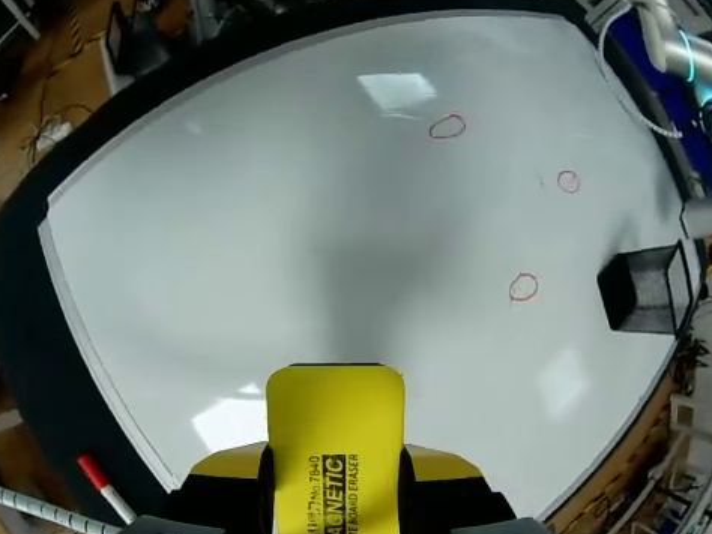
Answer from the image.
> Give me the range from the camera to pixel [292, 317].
22 cm
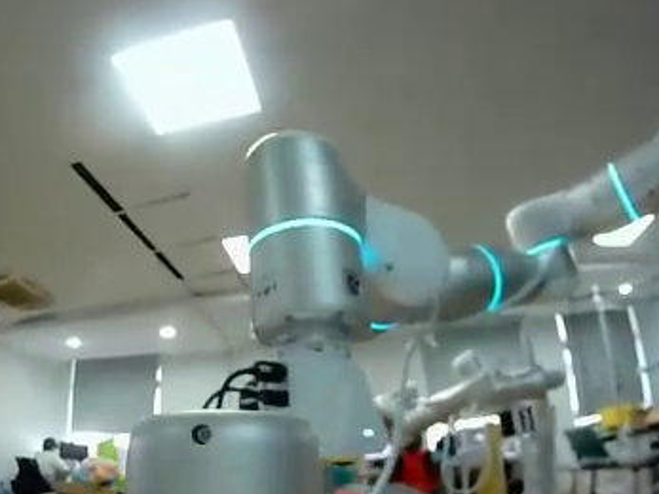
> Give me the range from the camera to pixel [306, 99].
211 cm
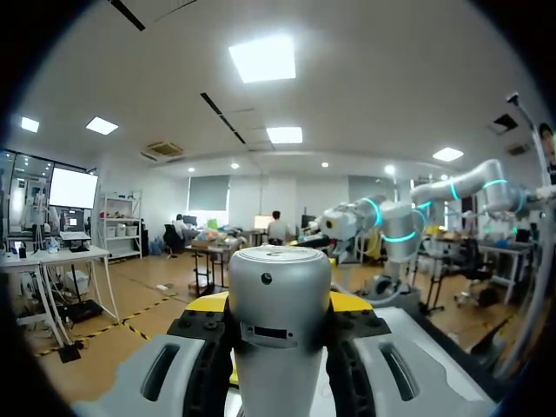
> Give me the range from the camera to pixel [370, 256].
428 cm
